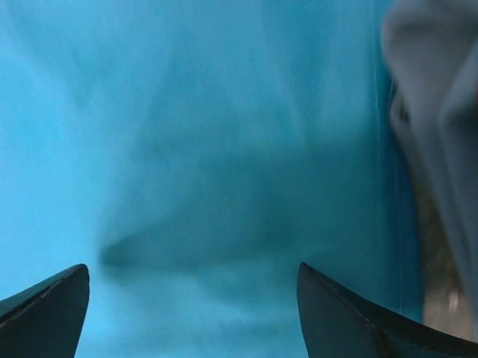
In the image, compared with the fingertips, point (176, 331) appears lower.
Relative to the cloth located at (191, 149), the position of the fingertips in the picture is lower.
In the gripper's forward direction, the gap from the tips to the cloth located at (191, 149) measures 0.031 m.
